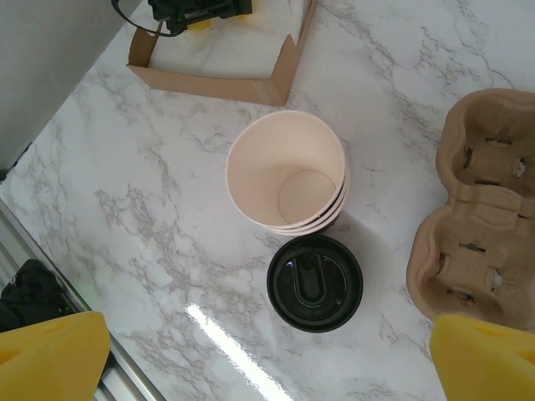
Is the pulp cup carrier right of the gripper or left of it? -> Right.
Looking at this frame, how far are the fingertips from the round black lid? Round it. -> 20 cm.
Forward gap along the approach axis between gripper tips and the pulp cup carrier? Round it. -> 18 cm.
